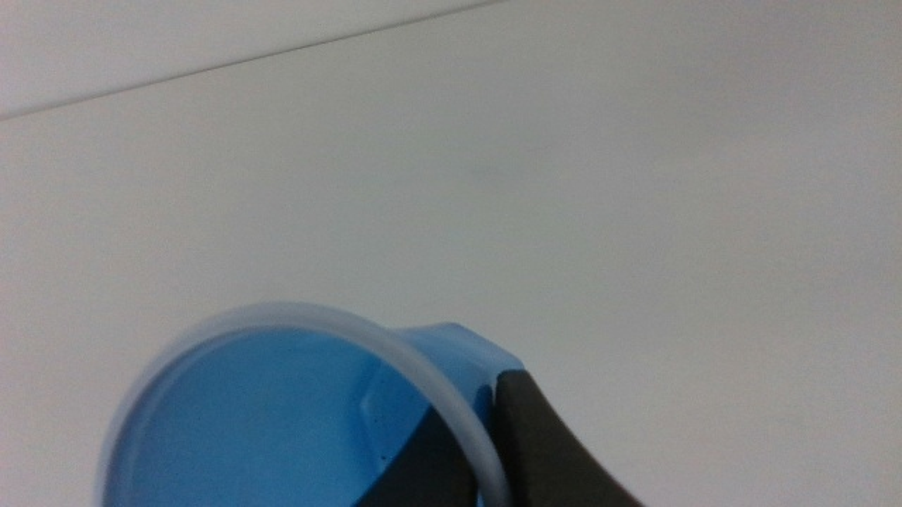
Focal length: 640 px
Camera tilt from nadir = 19°
